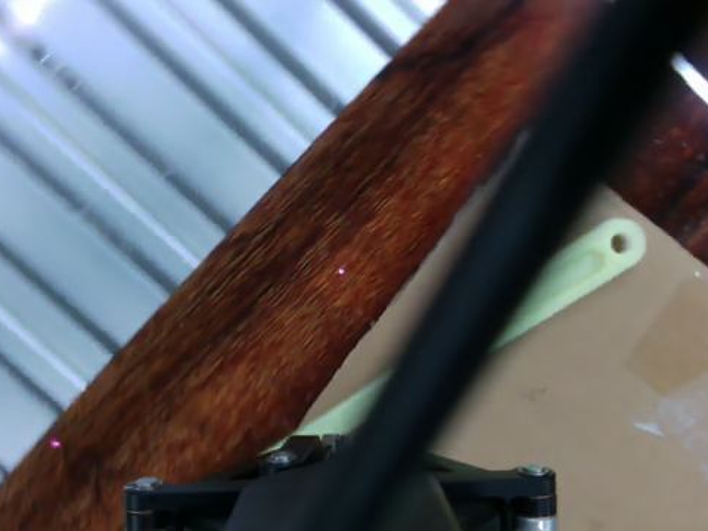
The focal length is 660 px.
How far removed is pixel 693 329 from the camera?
1.109 feet

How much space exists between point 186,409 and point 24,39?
0.639ft

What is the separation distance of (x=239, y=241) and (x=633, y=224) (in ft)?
0.64

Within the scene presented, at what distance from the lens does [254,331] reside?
0.33 meters

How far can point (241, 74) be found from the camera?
329mm

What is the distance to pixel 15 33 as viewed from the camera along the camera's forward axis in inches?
12.61

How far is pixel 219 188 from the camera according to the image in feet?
1.08

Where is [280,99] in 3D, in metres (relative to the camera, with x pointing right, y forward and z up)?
(-0.036, 0.330, 0.082)

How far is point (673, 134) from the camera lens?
0.34 m

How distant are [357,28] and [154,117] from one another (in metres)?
0.11

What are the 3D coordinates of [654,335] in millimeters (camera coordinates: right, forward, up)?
(150, 337, -35)

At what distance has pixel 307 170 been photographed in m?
0.33

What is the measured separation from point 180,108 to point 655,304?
25.5 cm

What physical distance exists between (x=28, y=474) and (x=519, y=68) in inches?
12.31

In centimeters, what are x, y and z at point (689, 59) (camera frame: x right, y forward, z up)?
(17.1, 34.5, 10.5)

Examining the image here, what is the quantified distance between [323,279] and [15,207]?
15.3 centimetres

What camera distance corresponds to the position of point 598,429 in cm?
33.4

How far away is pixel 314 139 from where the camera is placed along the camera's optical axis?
0.33 meters
